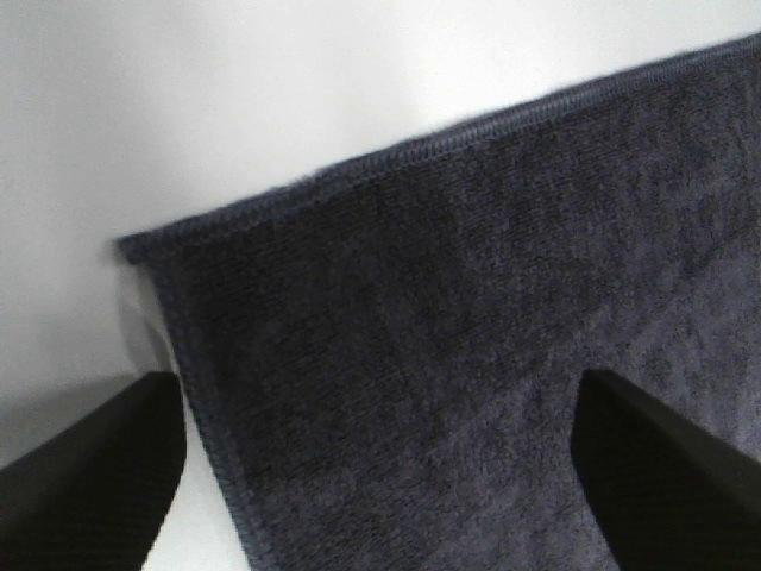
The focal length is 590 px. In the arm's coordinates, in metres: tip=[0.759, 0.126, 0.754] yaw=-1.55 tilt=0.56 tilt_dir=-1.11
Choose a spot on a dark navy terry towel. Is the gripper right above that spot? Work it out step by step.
Dark navy terry towel: pixel (389, 320)
Where the gripper would land: (318, 373)
Gap right in the picture: about 0.020 m
Gap up in the picture: about 0.012 m
Picture right, in the arm's axes = (cos(yaw), sin(yaw)) = (cos(-1.55), sin(-1.55)) = (0.021, -1.000)
Picture up, in the arm's axes = (-sin(yaw), cos(yaw)) = (1.000, 0.021)
Move = gap right * picture right + gap up * picture up = 0.020 * (0.021, -1.000) + 0.012 * (1.000, 0.021) = (0.012, -0.020) m
Target = tip + move = (0.759, 0.126) + (0.012, -0.020) = (0.771, 0.106) m
Length of the move = sqrt(0.012^2 + (-0.020)^2) = 0.023 m
Lined up (within 0.02 m)? 0.023 >= 0.02, so no
